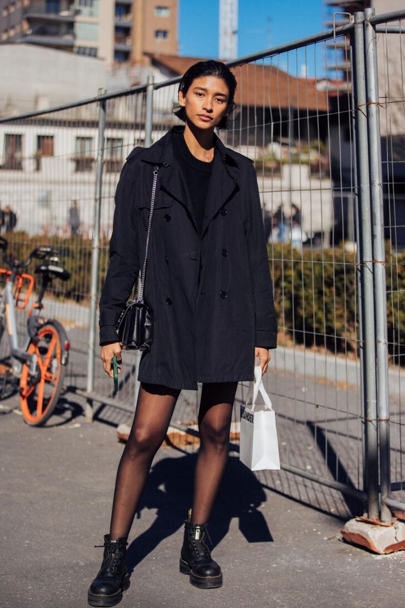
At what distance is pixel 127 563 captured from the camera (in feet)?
12.9

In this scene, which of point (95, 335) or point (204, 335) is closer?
point (204, 335)

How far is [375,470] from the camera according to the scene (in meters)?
4.20

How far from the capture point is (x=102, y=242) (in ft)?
22.7

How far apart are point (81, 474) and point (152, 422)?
218 centimetres

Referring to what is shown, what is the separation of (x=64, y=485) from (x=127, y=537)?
5.89 feet

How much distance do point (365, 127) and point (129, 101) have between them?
9.74 feet

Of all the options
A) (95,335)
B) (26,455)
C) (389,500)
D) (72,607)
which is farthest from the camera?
(95,335)

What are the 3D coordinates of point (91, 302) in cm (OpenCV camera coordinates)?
(-89, -1, 687)

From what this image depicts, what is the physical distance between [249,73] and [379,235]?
61.5 inches

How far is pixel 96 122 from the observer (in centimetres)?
716

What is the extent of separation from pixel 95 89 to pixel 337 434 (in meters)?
54.9

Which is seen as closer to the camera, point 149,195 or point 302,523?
point 149,195

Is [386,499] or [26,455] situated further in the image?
[26,455]

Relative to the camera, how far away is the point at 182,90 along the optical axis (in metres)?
3.74

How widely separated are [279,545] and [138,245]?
1.74 meters

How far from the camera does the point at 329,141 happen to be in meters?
7.21

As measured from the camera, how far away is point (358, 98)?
166 inches

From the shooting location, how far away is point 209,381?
3.50m

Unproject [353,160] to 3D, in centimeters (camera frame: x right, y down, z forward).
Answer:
(81, -77, 459)

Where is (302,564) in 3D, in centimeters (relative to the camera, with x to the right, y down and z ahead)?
(47, 123, 400)

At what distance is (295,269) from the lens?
10030 mm

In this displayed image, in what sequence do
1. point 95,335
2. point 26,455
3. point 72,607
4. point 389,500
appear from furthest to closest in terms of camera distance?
point 95,335
point 26,455
point 389,500
point 72,607
